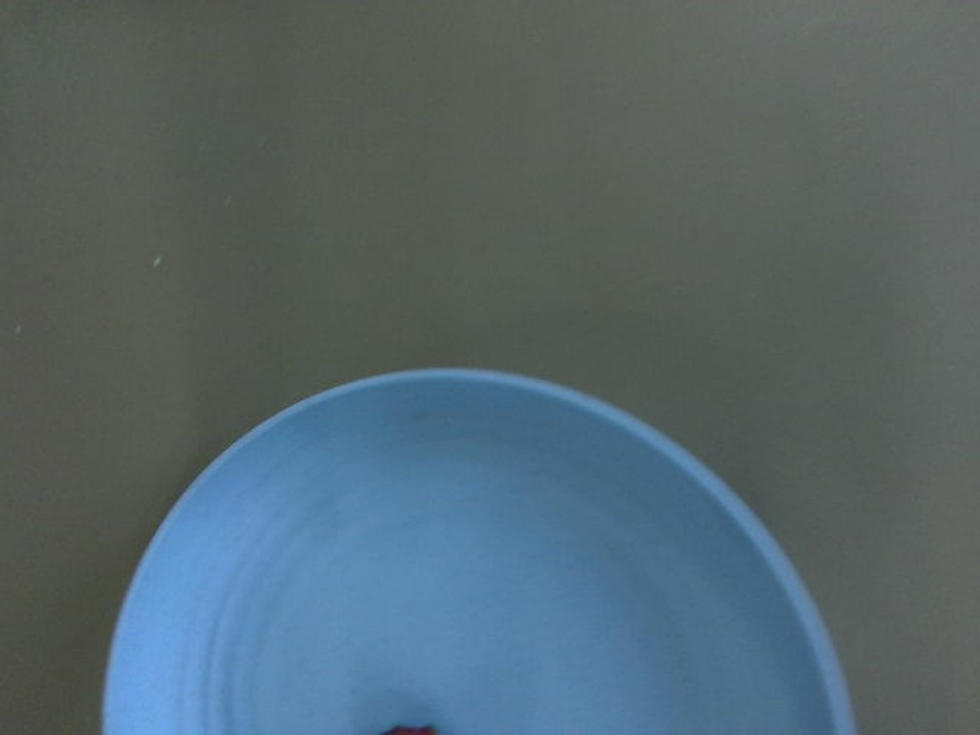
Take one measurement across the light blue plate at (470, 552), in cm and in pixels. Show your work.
Physical span: about 19.1 cm
Edge pixels: (147, 552), (780, 552)
Span in pixels = 780 - 147 = 633 px
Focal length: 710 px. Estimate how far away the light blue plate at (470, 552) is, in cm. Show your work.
Distance from the camera = focal length * physical span / span in pixels = 710 * 19.1 / 633 = 21.4 cm
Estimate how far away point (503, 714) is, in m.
0.218
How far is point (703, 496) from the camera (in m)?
0.202
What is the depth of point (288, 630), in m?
0.234
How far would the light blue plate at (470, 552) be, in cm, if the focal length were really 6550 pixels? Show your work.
Distance from the camera = focal length * physical span / span in pixels = 6550 * 19.1 / 633 = 197.6 cm
